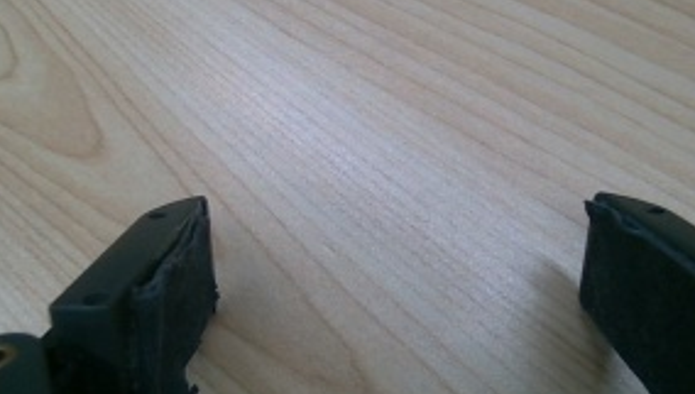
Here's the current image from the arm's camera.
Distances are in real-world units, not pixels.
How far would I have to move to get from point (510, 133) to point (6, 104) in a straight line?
12.2 cm
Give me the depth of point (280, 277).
10.7 cm
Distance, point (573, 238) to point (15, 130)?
12.9 cm
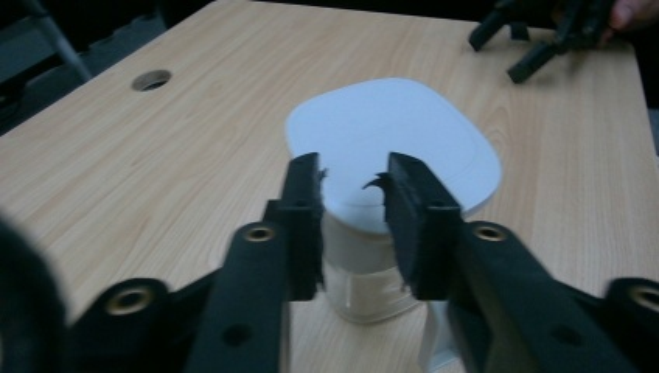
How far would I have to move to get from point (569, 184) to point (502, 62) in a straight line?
18.3 cm
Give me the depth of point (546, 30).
41.6 cm
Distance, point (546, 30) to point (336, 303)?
43.1 cm
